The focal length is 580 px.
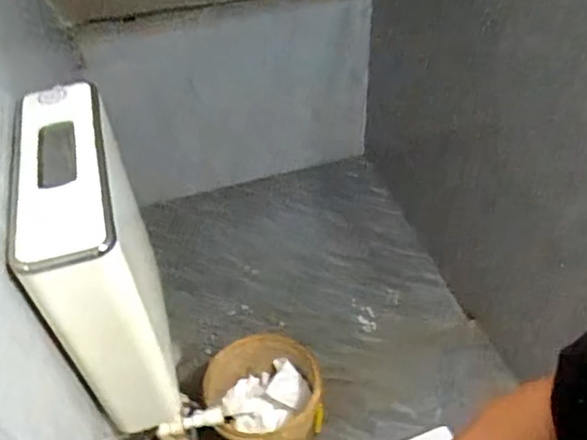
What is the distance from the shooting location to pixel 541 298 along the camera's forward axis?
1618 mm

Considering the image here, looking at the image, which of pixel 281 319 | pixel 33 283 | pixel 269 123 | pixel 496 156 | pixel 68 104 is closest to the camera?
pixel 33 283

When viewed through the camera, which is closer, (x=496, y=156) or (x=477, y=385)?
(x=496, y=156)

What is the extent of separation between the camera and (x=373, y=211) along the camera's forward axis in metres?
1.987

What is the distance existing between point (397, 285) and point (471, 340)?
0.288m

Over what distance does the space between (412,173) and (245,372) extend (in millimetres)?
945

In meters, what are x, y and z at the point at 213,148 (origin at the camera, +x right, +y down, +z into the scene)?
(-0.282, -0.254, 2.087)

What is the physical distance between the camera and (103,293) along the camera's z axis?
671 millimetres

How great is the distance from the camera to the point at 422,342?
170.0cm

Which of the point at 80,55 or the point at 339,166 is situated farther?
the point at 339,166

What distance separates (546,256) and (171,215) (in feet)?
4.009

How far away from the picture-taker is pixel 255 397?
1.398 m

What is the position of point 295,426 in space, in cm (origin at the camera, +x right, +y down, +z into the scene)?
(0.6, 44.4, 123.2)

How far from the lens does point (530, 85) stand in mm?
1160

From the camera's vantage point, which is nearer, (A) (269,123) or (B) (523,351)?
(B) (523,351)

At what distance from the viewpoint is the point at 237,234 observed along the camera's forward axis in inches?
76.90

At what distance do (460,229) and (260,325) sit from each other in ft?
2.157

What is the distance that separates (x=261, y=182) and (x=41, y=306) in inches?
61.55

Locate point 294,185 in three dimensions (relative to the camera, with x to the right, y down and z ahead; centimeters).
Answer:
(0.4, -12.6, 213.8)

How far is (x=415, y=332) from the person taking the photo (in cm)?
172.4

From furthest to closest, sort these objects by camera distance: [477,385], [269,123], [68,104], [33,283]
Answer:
[269,123]
[477,385]
[68,104]
[33,283]

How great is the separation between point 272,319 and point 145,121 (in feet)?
2.688

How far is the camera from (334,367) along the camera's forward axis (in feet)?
5.124
